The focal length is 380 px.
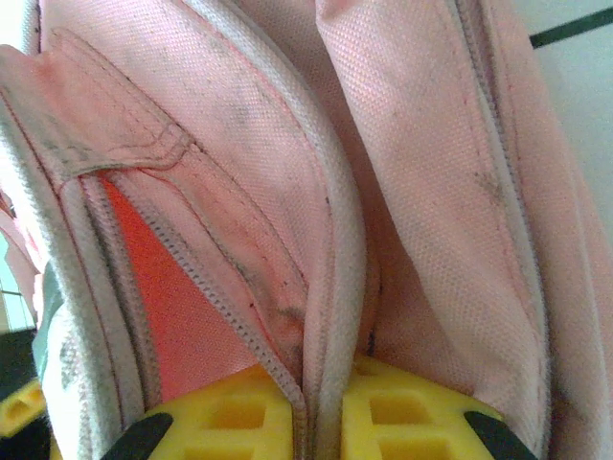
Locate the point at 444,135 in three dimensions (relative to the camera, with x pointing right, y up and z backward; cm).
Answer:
(2.8, 2.0, -7.7)

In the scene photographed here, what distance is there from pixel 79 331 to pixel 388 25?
8.2 cm

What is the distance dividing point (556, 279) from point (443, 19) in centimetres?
6.0

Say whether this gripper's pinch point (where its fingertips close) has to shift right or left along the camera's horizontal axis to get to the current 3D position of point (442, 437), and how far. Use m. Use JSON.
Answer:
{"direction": "right", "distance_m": 0.019}

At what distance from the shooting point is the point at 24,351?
0.695 ft

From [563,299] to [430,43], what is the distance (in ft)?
0.201

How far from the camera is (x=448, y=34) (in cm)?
7.3

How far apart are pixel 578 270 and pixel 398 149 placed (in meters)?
0.048

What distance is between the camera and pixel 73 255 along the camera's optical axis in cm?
6.9

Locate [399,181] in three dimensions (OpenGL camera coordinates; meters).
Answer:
(0.020, 0.011, -0.080)

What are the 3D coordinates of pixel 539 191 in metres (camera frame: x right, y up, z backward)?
(0.051, 0.009, -0.081)

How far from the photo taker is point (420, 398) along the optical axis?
6.9 centimetres

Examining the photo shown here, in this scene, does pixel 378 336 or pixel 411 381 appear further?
pixel 378 336

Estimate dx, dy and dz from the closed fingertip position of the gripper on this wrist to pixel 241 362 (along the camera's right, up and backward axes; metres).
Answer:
(-0.019, 0.001, -0.005)

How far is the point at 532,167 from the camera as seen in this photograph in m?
0.081

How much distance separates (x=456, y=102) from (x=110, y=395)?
8.7cm

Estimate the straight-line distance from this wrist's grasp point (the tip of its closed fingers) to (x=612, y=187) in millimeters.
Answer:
92

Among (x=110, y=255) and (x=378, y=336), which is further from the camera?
(x=378, y=336)

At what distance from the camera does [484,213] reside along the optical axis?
78 mm

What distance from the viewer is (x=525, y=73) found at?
8.0 centimetres

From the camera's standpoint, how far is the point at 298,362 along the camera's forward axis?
0.083 meters

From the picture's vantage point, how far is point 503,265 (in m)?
0.078
